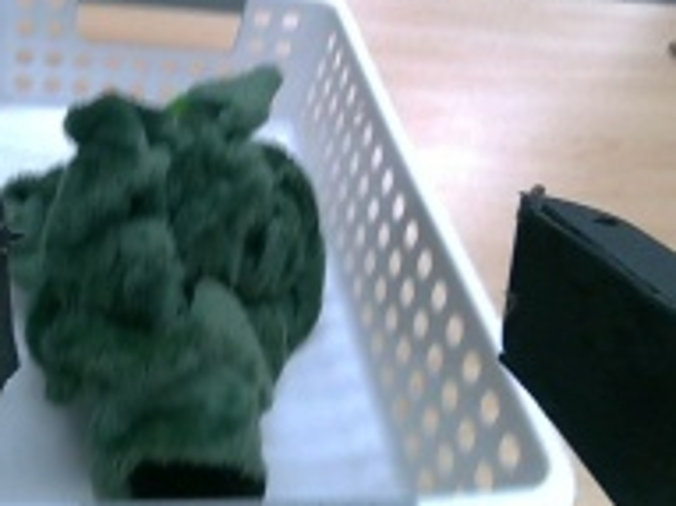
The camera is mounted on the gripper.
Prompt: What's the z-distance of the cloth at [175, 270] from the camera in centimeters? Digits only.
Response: 22.1

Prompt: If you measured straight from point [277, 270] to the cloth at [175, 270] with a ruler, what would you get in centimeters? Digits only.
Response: 6.5

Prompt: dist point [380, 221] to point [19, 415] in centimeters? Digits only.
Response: 15.2

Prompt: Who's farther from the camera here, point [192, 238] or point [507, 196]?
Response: point [507, 196]

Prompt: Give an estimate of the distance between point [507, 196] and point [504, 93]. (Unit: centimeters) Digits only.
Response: 10.2

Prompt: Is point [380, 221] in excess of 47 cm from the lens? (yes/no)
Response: no

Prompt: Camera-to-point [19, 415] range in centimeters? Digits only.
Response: 25.2

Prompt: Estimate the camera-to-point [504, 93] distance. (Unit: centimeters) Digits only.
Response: 50.0

